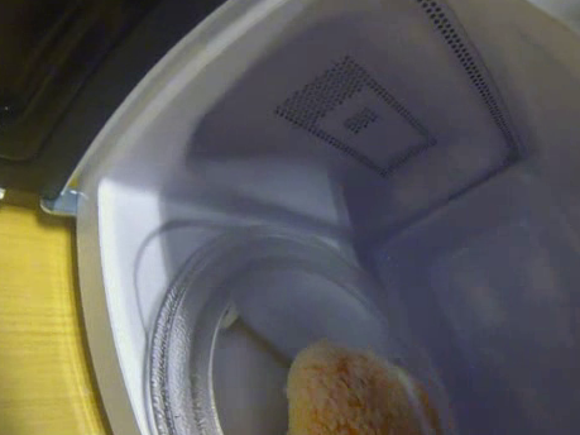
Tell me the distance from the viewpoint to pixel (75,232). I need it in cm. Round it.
21

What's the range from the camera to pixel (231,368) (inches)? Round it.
7

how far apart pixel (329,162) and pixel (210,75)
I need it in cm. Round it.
15

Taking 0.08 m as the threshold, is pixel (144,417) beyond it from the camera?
Yep.

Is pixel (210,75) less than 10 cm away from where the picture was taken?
Nope.

